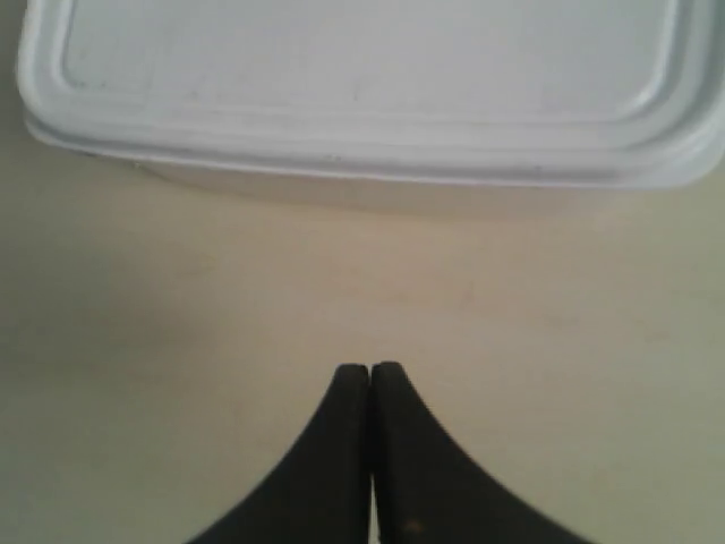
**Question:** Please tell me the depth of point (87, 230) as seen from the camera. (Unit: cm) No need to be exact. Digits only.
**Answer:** 23

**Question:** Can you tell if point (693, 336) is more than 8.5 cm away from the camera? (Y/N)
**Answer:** Y.

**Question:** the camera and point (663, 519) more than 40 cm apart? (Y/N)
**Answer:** N.

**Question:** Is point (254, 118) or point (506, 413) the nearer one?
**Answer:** point (254, 118)

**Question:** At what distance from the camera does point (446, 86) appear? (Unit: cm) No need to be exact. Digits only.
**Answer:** 13

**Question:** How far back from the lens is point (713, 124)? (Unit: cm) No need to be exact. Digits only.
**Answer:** 12

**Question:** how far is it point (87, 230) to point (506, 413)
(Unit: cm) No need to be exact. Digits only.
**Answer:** 18

